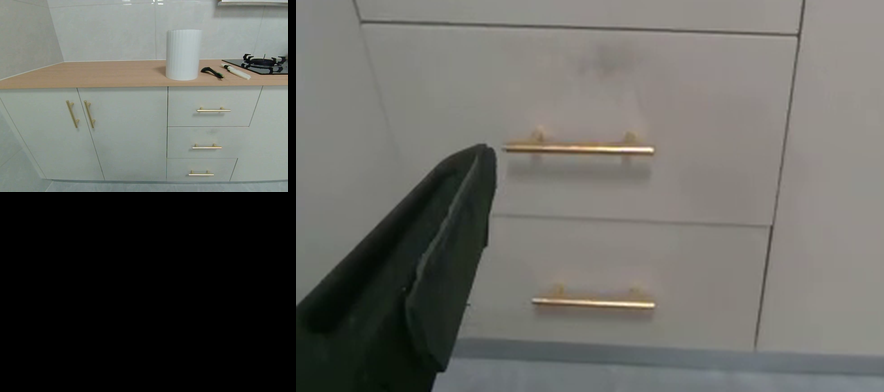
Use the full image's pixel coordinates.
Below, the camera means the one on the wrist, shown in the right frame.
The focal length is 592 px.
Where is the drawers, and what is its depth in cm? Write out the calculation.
Pixel: (579, 85)
Edge pixels: (389, 119), (783, 131)
Size in the image = √((783 - 389)² + (131 - 119)²) = 394 px
Actual size ≈ 39.4 cm
Depth = focal length · actual size / size in the image = 592 · 39.4 / 394 = 59.2 cm
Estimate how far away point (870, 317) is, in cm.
75.9
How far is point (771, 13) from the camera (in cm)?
51.6
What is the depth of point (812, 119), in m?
0.58
